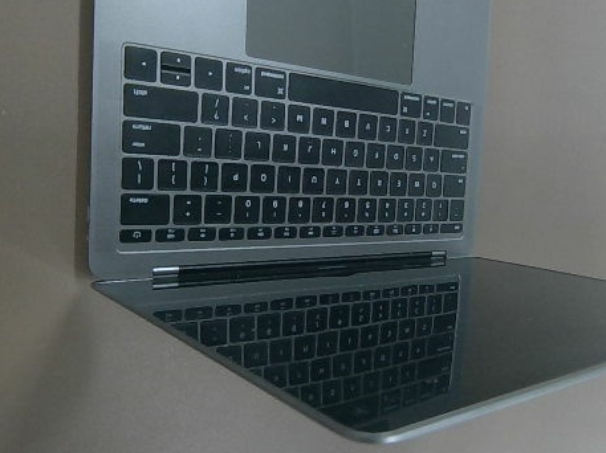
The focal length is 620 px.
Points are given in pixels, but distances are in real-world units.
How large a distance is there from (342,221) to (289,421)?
137 mm

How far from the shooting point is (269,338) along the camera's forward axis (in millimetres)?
232

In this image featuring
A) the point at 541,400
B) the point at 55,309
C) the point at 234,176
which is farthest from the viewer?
the point at 541,400

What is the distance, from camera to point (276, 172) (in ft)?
1.220

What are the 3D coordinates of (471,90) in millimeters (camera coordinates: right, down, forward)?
(130, -105, 473)

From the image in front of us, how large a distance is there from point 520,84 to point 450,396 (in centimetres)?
41.1

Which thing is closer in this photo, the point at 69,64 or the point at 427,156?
the point at 69,64

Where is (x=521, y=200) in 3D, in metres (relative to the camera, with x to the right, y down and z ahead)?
(0.193, -0.023, 0.541)

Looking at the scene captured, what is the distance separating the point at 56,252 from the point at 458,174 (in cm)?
29.9

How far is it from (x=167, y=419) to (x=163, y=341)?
0.151 feet

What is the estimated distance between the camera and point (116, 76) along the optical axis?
30.9 cm

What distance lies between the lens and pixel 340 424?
0.157 meters

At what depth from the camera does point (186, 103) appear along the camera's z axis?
332 millimetres

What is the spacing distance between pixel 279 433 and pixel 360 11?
28.0cm

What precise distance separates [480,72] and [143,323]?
31.6cm

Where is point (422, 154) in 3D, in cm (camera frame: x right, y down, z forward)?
(8.6, -5.2, 44.5)

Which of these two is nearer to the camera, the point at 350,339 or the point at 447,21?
the point at 350,339

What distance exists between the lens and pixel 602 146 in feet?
2.024

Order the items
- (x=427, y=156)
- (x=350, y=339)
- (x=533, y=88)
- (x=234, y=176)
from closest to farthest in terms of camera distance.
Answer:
1. (x=350, y=339)
2. (x=234, y=176)
3. (x=427, y=156)
4. (x=533, y=88)

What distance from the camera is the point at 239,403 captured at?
383 millimetres

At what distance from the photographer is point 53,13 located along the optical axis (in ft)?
0.972

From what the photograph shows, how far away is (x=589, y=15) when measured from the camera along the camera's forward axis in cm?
57.8
